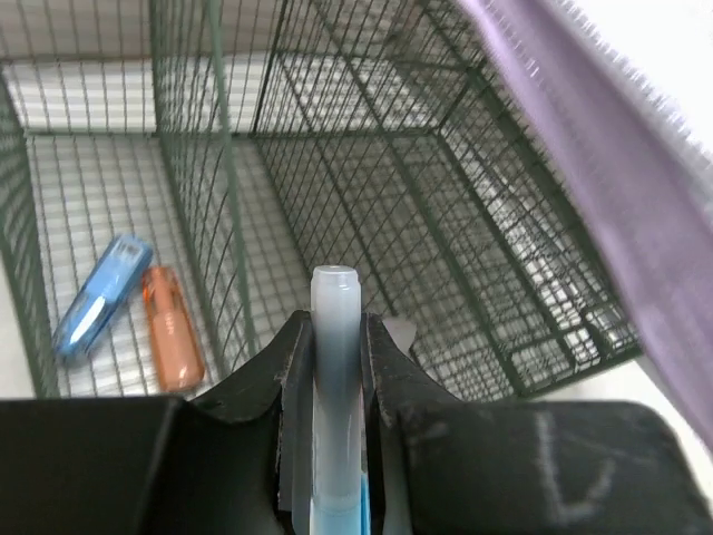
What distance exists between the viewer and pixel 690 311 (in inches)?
3.96

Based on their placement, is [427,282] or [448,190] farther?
[448,190]

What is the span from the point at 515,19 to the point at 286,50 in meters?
0.261

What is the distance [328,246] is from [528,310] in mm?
204

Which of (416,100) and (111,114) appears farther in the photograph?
(416,100)

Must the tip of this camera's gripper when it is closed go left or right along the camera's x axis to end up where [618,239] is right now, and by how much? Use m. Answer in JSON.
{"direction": "right", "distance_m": 0.071}

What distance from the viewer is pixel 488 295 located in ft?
1.333

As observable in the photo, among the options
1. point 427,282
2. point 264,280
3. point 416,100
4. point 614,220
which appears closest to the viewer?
point 614,220

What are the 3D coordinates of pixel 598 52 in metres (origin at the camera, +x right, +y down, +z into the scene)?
(0.058, -0.054, 0.105)

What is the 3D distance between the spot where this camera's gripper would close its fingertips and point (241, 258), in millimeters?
63

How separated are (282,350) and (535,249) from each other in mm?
408

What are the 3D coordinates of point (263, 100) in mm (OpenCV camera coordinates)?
(-83, -150, 376)

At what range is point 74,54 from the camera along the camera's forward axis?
0.369 m

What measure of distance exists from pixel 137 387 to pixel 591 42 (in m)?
0.276

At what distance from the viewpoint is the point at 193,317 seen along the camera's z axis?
29.5cm

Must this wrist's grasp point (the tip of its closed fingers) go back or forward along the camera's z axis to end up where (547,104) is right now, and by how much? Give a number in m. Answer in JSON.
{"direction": "back", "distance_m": 0.036}

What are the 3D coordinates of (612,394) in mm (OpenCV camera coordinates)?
(237, 113, 405)

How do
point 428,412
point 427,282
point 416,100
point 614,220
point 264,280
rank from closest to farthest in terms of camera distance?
point 428,412
point 614,220
point 264,280
point 427,282
point 416,100

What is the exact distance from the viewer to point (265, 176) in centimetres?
37.9

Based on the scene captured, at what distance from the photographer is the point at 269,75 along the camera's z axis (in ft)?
1.163

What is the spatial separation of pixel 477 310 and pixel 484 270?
237 mm

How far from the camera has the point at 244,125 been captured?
0.398 metres

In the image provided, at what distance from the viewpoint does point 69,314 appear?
0.255m

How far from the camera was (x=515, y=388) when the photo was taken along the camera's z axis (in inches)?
7.15

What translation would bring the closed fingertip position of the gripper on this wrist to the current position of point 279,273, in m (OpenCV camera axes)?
(-0.056, -0.016, 0.188)

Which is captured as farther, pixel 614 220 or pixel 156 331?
pixel 156 331

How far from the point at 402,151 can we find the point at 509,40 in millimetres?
350
